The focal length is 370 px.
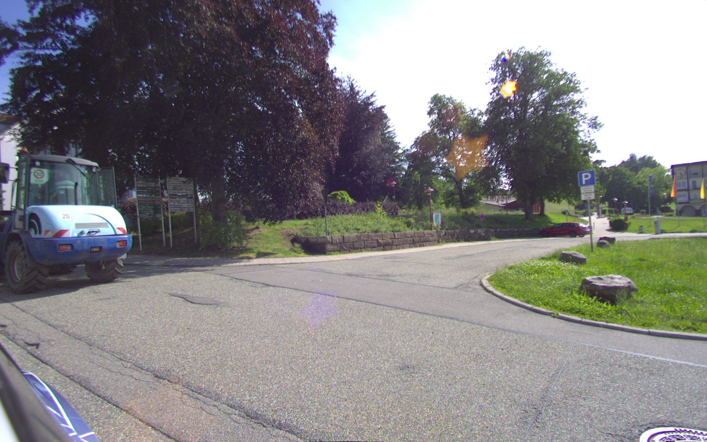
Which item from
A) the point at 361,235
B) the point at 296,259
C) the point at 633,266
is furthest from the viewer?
the point at 361,235

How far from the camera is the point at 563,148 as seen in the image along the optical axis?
42502mm

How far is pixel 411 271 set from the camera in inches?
389

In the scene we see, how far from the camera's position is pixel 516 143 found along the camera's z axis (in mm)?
38927

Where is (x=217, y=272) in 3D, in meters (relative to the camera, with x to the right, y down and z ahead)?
(-3.61, 1.43, 10.19)

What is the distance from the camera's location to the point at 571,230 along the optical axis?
115ft

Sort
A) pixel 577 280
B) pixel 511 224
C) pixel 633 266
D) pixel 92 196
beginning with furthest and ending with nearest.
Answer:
1. pixel 511 224
2. pixel 633 266
3. pixel 92 196
4. pixel 577 280

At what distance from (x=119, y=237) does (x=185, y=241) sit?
7.97 m

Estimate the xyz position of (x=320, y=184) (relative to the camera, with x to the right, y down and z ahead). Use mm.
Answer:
(-1150, -1421, 15200)

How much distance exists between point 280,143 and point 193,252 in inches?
198

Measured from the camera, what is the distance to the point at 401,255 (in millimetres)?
15908

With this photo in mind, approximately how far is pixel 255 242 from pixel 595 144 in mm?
43089

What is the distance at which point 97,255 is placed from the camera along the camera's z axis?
706 centimetres

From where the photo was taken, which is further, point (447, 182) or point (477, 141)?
point (447, 182)

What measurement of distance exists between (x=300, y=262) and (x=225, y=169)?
421 centimetres

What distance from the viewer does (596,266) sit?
9313mm

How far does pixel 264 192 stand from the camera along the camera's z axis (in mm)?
15236

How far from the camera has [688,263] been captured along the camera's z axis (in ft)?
31.1

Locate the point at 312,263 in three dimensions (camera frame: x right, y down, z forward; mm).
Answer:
(-1226, 1491, 12779)

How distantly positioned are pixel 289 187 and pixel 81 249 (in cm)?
794

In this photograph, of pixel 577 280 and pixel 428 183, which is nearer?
pixel 577 280

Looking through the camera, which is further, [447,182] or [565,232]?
[447,182]

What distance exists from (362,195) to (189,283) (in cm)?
5117
